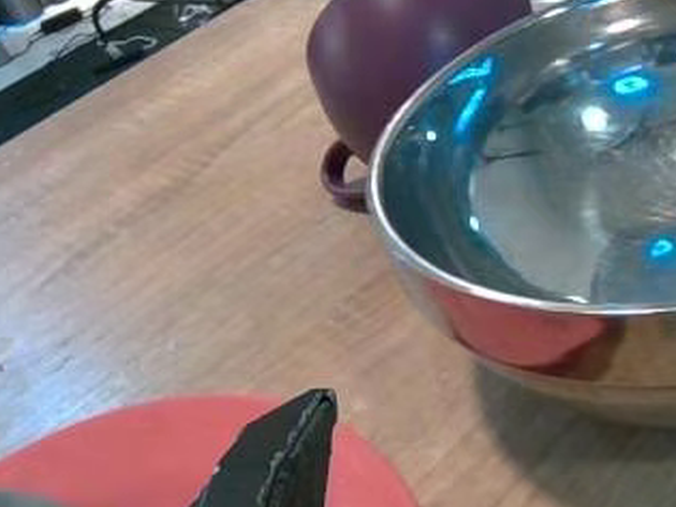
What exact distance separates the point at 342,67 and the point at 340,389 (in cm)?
12.1

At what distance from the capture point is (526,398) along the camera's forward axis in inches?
9.54

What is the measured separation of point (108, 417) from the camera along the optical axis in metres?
0.283

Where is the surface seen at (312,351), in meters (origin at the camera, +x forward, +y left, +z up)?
(0.301, 0.008, -0.033)

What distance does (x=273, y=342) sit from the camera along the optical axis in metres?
0.316

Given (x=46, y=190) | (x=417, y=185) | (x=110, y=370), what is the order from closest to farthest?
(x=417, y=185), (x=110, y=370), (x=46, y=190)

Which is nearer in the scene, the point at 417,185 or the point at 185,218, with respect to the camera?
the point at 417,185

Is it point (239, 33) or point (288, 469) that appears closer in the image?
point (288, 469)

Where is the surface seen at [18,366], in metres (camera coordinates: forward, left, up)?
(0.375, 0.129, -0.046)

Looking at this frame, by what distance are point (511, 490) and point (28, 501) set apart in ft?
0.446

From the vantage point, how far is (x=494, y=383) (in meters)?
0.253

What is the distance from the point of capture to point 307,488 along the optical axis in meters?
0.093

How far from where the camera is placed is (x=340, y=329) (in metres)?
0.306

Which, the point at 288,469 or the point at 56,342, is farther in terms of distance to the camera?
the point at 56,342

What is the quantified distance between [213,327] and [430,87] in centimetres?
12.9

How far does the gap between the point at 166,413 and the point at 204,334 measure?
0.066m

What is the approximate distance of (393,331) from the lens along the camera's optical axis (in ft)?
0.957

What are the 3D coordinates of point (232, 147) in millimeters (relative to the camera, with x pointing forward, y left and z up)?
(477, 54, 55)

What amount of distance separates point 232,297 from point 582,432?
16.9 cm

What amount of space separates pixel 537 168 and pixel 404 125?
4.2 cm

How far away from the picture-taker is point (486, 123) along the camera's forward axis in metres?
0.270

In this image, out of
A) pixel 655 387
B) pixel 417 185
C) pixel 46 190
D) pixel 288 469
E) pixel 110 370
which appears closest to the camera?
pixel 288 469

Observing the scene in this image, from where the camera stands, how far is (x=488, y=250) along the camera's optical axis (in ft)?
0.804
